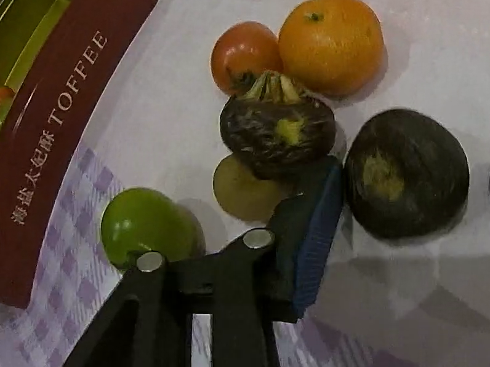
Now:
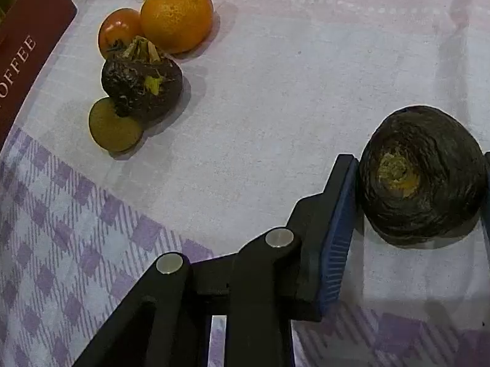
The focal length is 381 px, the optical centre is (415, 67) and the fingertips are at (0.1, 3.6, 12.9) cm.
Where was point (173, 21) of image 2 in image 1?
[340, 61]
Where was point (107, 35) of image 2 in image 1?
[228, 63]
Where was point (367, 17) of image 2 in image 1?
out of view
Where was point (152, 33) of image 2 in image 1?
[302, 71]
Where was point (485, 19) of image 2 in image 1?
out of view
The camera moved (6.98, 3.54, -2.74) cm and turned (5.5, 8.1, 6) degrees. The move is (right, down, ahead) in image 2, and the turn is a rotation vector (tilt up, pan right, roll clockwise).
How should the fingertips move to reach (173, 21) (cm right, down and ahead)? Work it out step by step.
In image 1: (340, 61)
Lens distortion: too large to triangulate
Estimated depth ≈ 15.2 cm
Right of the camera ≈ -11.4 cm
Down from the camera ≈ -2.1 cm
Offset = (right, down, depth) − fingertips = (-11.4, -2.1, 15.2) − (0.1, 3.6, 12.9) = (-11.5, -5.7, 2.3) cm
Between the fingers? no
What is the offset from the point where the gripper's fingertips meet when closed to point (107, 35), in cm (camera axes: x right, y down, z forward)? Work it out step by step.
In image 1: (228, 63)
Lens distortion: too large to triangulate
Estimated depth ≈ 14.8 cm
Right of the camera ≈ -15.9 cm
Down from the camera ≈ -1.6 cm
Offset = (right, down, depth) − fingertips = (-15.9, -1.6, 14.8) − (0.1, 3.6, 12.9) = (-16.0, -5.2, 1.9) cm
Between the fingers? no
